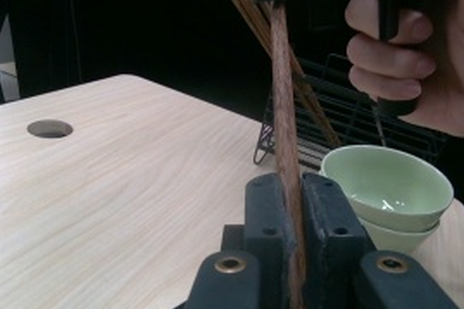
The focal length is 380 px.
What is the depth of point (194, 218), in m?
0.371
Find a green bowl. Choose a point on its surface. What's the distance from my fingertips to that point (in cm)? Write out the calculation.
Where the fingertips would meet: at (286, 205), depth: about 11.4 cm
Green bowl: at (397, 189), depth: about 39.9 cm
Ahead = object depth - fingertip depth = 39.9 - 11.4 = 28.5 cm
Right of the fingertips: about 14.3 cm
Down from the fingertips: about 0.1 cm
Straight-line distance = sqrt(ahead^2 + right^2 + down^2) = sqrt(28.5^2 + 14.3^2 + 0.1^2) = 31.9 cm
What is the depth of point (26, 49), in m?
1.331
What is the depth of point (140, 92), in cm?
61.1
